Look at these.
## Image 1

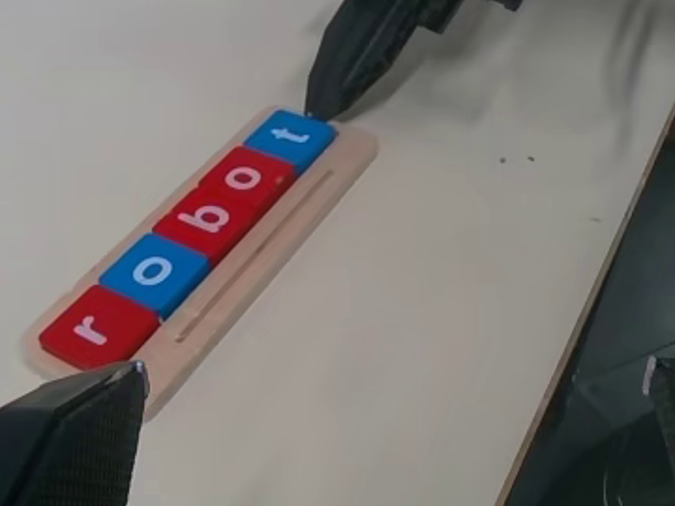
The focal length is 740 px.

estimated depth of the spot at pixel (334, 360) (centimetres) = 27.0
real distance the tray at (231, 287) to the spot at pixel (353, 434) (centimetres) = 7.8
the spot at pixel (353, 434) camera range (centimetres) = 24.8
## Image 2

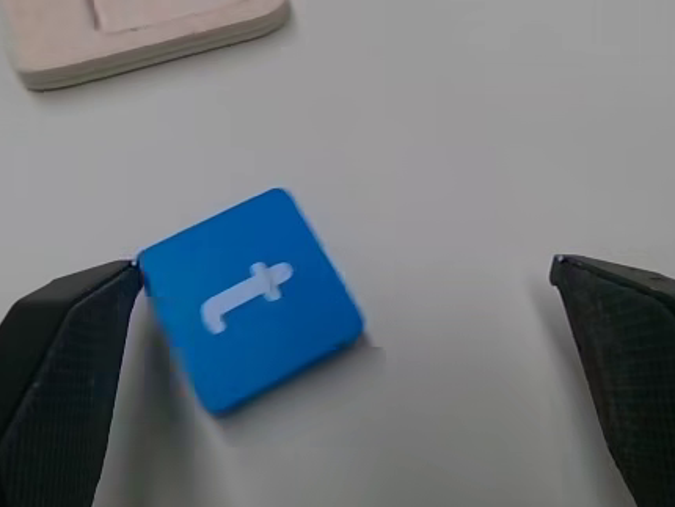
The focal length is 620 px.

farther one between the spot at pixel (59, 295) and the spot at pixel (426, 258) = spot at pixel (426, 258)
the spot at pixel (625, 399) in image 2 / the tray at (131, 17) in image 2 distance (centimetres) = 11.7
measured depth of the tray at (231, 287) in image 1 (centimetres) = 29.0
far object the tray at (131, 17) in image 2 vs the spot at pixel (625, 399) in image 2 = tray at (131, 17) in image 2
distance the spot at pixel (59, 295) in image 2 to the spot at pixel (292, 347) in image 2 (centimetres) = 3.7
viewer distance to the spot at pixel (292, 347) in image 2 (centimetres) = 9.9
